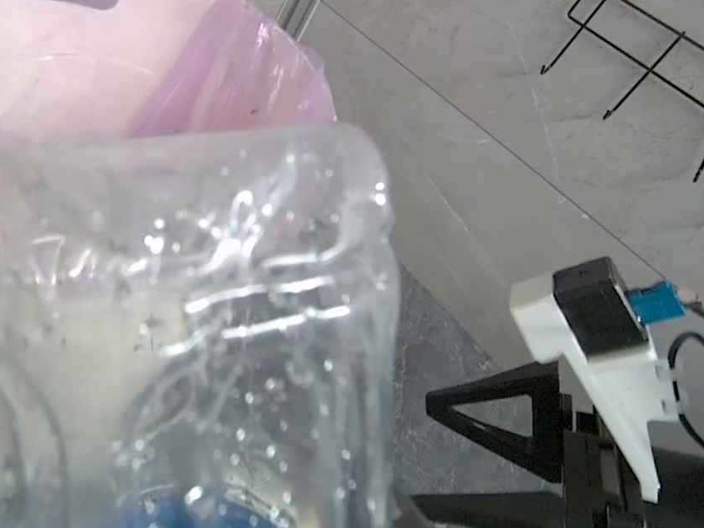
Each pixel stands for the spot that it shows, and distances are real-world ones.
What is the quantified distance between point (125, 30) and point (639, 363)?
35.7cm

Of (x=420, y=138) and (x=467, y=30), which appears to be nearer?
(x=467, y=30)

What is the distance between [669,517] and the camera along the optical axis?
0.32 m

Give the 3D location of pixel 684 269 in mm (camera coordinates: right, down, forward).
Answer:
(324, -5, 728)

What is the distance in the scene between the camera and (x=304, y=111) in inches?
12.57

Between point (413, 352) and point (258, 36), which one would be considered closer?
point (258, 36)

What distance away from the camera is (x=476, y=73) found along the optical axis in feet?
2.50

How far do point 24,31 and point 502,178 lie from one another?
603 mm

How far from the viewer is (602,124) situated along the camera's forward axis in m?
0.72

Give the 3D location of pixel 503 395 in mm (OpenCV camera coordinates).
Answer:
(81, 68, 396)

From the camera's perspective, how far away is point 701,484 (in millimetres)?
323

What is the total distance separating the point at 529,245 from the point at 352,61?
0.33 metres

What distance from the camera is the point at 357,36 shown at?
0.83 meters

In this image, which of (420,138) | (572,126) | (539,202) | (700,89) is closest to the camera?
(700,89)

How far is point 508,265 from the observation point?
2.702 feet

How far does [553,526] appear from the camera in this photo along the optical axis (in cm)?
29.2

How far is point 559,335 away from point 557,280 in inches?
0.99

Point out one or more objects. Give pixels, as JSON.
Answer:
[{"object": "crumpled clear bottle", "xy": [158, 385]}]
